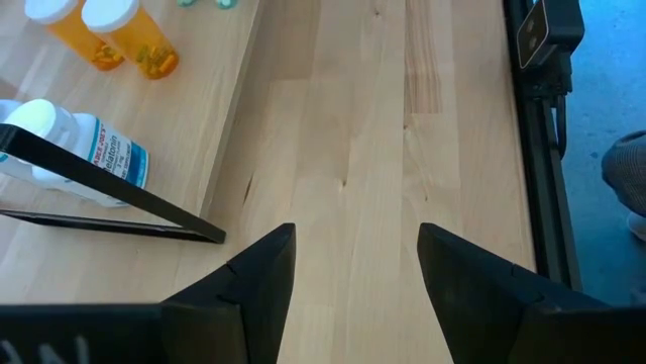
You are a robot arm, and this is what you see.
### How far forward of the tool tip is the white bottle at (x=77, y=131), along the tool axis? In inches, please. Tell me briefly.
About 4.3 in along the axis.

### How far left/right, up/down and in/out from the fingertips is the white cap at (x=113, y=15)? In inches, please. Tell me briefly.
That's 6.9 in to the left, 3.7 in up and 7.2 in forward.

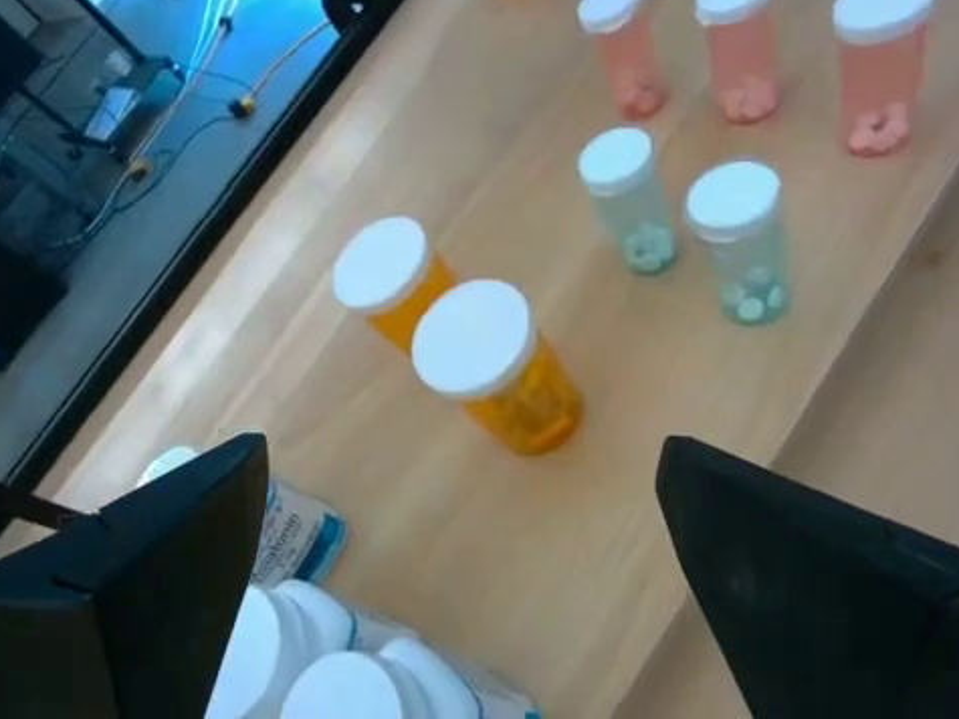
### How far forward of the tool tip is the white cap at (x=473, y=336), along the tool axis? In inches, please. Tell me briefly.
About 4.5 in along the axis.

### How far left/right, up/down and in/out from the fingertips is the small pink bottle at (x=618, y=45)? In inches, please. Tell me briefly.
That's 3.4 in to the right, 3.5 in up and 8.8 in forward.

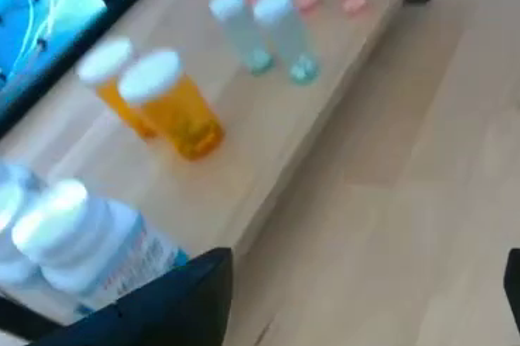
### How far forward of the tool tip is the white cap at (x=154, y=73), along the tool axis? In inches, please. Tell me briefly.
About 8.0 in along the axis.

